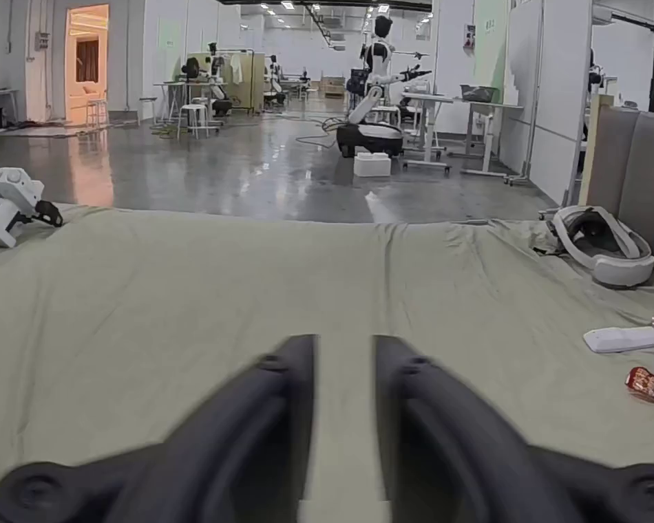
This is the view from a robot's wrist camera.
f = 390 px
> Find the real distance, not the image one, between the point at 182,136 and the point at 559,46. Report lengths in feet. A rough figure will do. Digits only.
15
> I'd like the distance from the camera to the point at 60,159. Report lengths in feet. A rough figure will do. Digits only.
13
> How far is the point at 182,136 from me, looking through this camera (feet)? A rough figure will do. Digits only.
17
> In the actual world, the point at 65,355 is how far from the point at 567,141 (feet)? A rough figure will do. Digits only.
10
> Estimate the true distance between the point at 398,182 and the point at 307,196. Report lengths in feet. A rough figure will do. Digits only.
3
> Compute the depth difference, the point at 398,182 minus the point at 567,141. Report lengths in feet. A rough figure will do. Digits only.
3
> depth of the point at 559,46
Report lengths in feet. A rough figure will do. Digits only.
8
